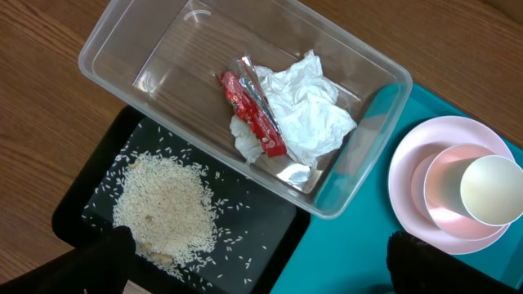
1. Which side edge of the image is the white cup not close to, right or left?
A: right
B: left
B: left
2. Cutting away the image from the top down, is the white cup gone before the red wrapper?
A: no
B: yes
A: no
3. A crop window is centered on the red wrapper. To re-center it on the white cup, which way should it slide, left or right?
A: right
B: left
A: right
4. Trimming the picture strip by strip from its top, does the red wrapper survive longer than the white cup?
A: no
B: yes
A: no
